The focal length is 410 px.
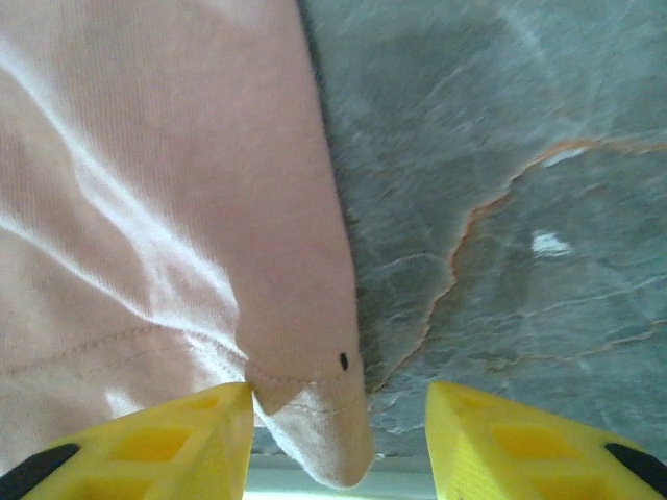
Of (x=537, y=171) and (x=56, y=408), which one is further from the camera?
(x=56, y=408)

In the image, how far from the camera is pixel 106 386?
0.113m

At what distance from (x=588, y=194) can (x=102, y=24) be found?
0.332ft

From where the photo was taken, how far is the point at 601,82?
0.233 feet

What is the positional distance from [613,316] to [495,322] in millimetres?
24

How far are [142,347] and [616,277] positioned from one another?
0.375 feet

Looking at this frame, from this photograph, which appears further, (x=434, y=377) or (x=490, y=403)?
(x=434, y=377)

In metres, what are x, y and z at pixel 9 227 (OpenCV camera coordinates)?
(-0.081, -0.005, 0.099)

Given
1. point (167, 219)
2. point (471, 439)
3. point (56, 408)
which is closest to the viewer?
point (471, 439)

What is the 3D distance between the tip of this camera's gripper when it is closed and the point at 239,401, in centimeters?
2.3

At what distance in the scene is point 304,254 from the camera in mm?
88

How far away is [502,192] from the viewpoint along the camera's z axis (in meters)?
0.081

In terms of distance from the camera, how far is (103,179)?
88mm

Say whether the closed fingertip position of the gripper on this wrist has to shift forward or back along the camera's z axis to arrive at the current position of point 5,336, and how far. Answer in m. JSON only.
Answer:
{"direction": "forward", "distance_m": 0.019}

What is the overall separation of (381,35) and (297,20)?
1.6 centimetres

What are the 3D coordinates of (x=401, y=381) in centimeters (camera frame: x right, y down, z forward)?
(1.6, 3.4, 10.1)

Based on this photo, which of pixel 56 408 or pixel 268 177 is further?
pixel 56 408

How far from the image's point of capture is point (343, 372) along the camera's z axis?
92mm

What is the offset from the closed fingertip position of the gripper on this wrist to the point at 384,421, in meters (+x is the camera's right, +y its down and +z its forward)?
(0.012, 0.011, 0.014)

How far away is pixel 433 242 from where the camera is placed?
0.087 meters

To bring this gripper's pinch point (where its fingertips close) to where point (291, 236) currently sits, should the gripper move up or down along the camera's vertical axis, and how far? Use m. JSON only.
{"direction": "up", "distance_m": 0.037}

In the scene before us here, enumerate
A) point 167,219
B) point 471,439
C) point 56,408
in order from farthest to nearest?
point 56,408
point 167,219
point 471,439

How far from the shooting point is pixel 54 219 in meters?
0.098

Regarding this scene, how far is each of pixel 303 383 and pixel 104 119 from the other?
0.070 meters

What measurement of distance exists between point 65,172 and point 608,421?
140mm

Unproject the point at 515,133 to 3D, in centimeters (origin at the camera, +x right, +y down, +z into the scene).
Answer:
(3.4, -2.1, 7.6)

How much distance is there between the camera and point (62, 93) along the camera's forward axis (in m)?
0.082
